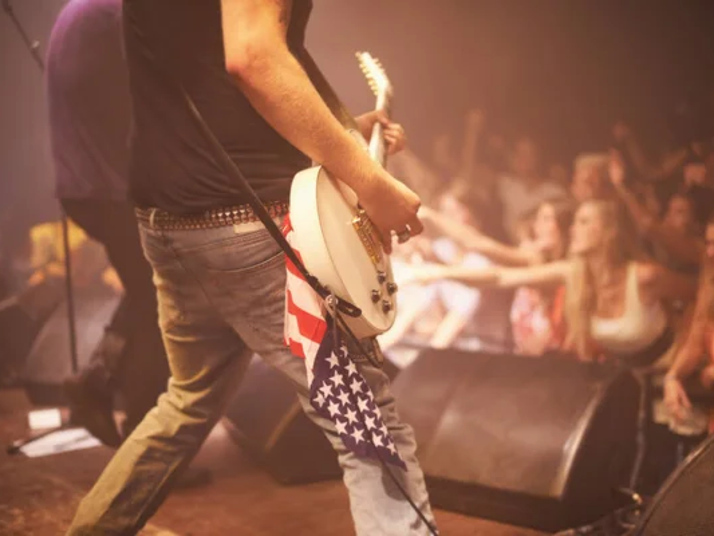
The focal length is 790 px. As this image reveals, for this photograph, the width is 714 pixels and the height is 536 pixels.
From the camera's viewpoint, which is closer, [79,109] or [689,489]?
[689,489]

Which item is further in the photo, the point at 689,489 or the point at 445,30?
the point at 445,30

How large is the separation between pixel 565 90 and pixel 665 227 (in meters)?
0.66

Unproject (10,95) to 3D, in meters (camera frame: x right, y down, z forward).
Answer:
(-1.86, -0.92, 4.25)

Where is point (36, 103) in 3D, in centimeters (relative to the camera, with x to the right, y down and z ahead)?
(-175, -90, 432)

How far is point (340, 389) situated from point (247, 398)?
1.59 m

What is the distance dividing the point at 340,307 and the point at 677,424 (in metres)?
1.97

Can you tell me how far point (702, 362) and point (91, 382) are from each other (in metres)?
2.23

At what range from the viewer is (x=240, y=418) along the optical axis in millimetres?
2969

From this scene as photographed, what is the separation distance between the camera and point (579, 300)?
3.22m

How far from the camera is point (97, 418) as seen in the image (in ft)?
9.43

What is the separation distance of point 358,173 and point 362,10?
2.15 metres

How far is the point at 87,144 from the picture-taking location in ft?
8.92

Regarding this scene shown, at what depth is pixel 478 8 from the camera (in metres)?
3.26

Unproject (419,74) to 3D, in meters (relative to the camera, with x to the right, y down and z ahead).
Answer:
(0.28, -0.85, 3.44)

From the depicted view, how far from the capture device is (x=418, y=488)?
1.54 metres

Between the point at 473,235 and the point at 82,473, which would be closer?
the point at 82,473

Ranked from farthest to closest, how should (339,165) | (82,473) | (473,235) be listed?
1. (473,235)
2. (82,473)
3. (339,165)

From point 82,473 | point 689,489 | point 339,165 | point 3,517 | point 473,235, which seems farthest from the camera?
point 473,235

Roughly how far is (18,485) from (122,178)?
115 centimetres

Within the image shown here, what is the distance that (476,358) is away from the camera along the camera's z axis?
291 centimetres

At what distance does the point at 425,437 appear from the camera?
8.75 feet

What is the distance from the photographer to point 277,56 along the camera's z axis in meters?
1.38
